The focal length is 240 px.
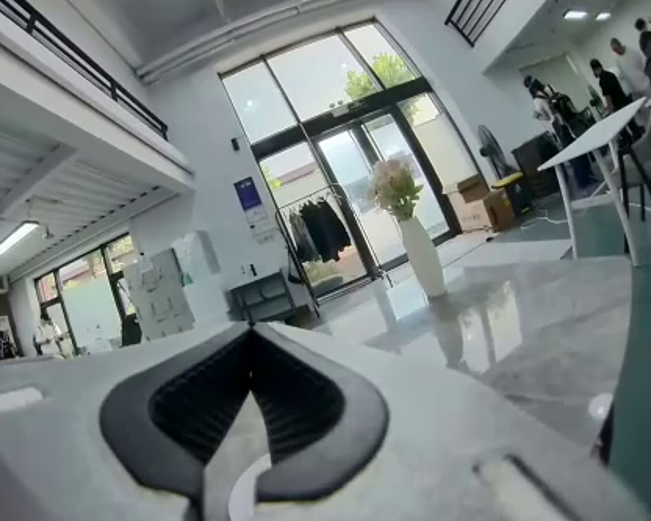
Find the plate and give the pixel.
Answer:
[238,501]

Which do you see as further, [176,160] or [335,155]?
[335,155]

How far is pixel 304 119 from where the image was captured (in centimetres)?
359.7

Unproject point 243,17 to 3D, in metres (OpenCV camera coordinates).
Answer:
(-1.126, -4.129, 2.578)

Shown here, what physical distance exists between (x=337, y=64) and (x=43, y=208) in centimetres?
560.5

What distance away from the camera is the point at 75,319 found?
3335 millimetres

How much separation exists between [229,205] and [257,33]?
340.5cm

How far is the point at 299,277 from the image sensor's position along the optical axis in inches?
134.96

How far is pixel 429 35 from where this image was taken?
3377mm

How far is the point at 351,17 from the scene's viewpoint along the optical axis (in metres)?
3.355

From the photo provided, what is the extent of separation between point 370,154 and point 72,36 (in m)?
4.790

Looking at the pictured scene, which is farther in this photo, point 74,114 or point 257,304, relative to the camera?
point 257,304

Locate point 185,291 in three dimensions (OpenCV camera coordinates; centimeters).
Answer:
(-183.7, 49.4, 284.9)

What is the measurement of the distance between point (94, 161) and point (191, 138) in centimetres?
180.4

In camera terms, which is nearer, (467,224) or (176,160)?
(176,160)

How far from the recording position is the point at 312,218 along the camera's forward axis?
3.137m

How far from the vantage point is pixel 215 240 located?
3.273 meters

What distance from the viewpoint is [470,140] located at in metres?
3.750
